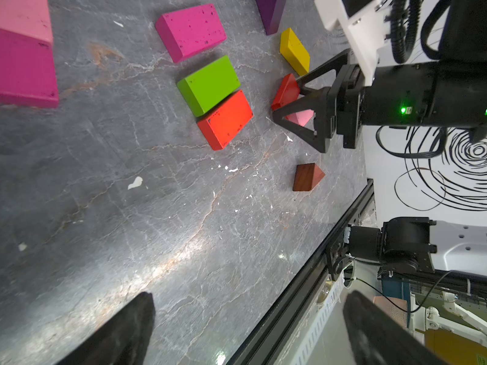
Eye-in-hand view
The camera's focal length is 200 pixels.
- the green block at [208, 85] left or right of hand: left
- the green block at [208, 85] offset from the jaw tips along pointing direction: 5.3 inches
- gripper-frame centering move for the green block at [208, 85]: 1.4 inches to the left and 3.1 inches up
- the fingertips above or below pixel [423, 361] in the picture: above
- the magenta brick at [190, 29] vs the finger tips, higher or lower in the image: higher
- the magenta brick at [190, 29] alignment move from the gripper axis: 1.9 inches to the left and 4.7 inches up
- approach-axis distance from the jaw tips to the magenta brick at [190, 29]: 5.5 inches
